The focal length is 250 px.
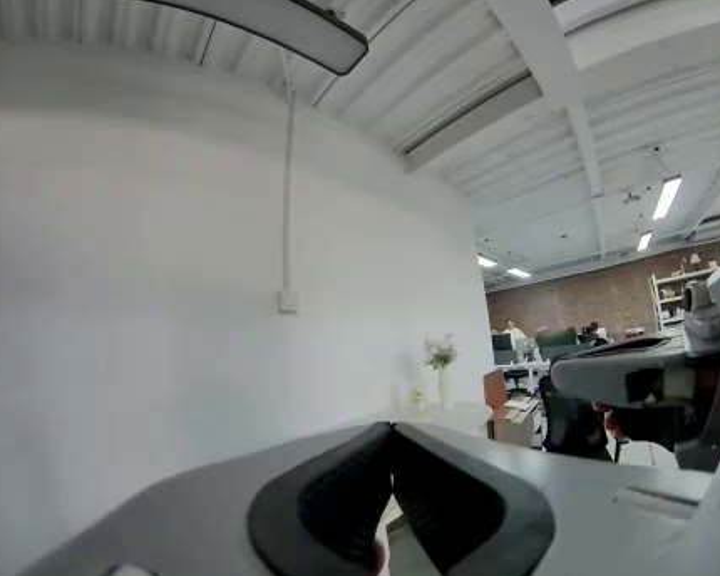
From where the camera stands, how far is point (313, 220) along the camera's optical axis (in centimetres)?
126.7

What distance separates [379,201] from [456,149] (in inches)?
27.74

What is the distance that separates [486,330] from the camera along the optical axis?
219.2cm

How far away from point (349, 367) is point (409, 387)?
0.464 m

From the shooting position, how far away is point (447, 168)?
2.186m

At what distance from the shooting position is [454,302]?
1.922 m

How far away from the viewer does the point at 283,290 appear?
3.457 feet

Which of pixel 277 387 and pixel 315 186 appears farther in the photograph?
pixel 315 186

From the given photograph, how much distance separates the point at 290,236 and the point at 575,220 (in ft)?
13.891

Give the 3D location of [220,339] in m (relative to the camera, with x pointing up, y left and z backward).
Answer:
(-0.184, 0.527, -0.888)

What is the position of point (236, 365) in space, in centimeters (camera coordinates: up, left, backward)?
(-28.9, 47.3, -90.1)

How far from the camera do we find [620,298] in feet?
12.339

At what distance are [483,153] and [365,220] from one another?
1.395 metres

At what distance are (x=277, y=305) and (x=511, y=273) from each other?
5.354 m

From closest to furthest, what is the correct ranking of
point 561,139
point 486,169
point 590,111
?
point 590,111 → point 561,139 → point 486,169

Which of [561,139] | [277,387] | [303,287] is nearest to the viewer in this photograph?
[277,387]

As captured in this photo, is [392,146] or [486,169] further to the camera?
[486,169]

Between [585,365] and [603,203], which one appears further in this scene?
[603,203]

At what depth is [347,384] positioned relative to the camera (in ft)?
3.853

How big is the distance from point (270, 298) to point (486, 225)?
11.068 feet

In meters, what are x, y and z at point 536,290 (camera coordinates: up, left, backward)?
(-0.013, -4.187, -5.163)

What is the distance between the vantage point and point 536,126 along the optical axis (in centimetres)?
156.3

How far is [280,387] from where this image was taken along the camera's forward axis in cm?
98.0
